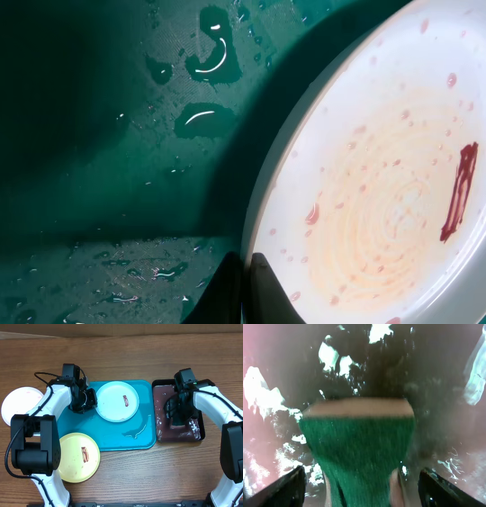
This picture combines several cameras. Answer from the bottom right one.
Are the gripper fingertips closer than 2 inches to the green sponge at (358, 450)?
yes
